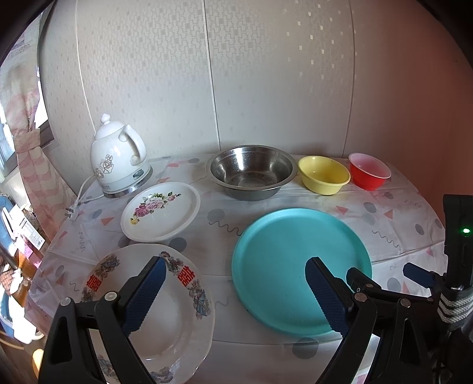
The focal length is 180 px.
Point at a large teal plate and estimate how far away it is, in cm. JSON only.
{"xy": [271, 253], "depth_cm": 24.9}
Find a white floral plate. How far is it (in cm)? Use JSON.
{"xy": [173, 340], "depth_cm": 16.1}
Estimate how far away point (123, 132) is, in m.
0.31
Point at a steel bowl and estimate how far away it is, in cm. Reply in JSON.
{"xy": [250, 172], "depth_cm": 41.1}
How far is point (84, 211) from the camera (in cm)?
35.0
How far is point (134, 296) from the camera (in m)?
0.07
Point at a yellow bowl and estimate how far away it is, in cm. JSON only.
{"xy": [324, 175], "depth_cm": 37.9}
